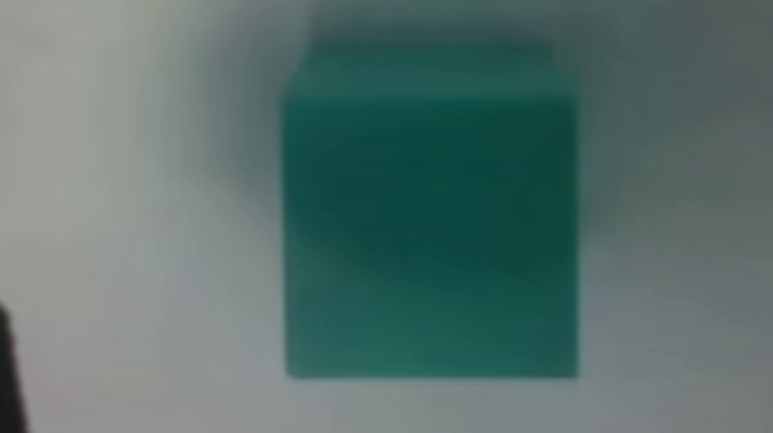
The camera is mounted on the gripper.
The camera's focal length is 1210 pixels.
fingertips to the small matte teal cube located at [430, 221], forward component along the approach axis only?
A: 3.1 cm
B: 1.6 cm
C: 6.0 cm

A

